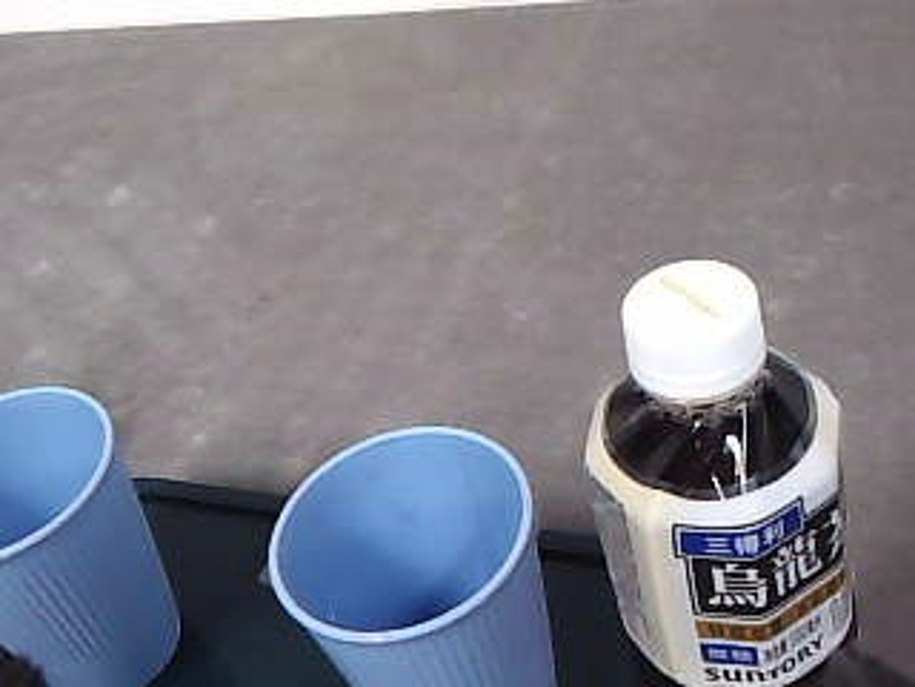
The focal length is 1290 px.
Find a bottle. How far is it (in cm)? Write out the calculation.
Position in the image: (713, 445)
Endpoints: (609, 572), (840, 554)
Size in the image = sqrt((840 - 609)^2 + (572 - 554)^2) = 232 px
Actual size: about 5.6 cm
Depth = focal length * actual size / size in the image = 1290 * 5.6 / 232 = 31.1 cm
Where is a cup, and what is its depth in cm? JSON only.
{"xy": [15, 510], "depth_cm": 48.9}
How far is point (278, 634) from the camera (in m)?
0.504
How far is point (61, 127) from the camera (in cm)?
84.5
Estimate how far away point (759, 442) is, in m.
0.293
